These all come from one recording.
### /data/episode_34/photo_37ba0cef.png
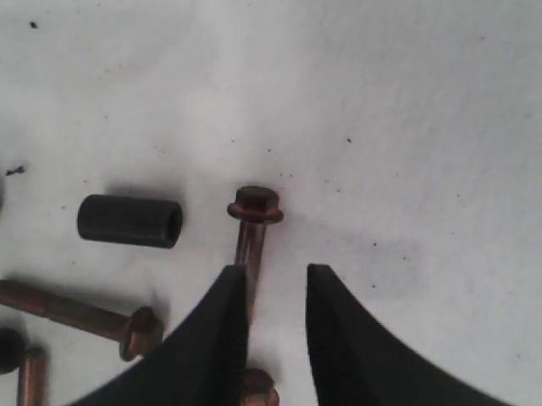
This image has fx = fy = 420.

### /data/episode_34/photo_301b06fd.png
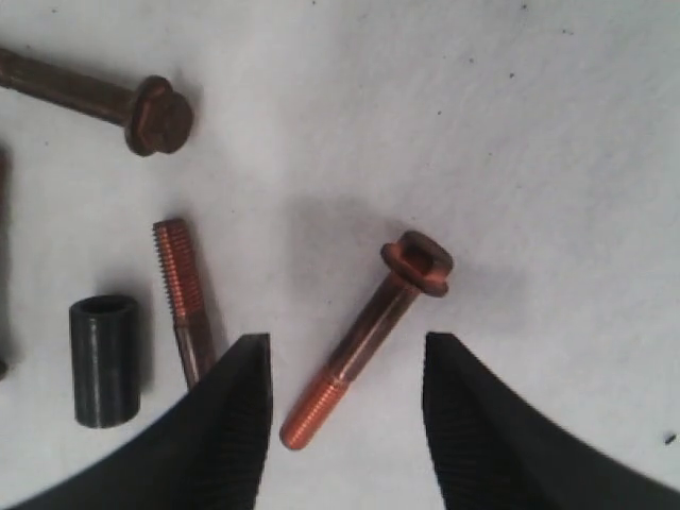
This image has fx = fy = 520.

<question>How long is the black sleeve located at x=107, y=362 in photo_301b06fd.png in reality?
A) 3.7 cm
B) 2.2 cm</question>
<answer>A</answer>
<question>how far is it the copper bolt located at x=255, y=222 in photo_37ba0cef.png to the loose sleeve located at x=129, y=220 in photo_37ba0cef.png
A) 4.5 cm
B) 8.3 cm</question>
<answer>A</answer>
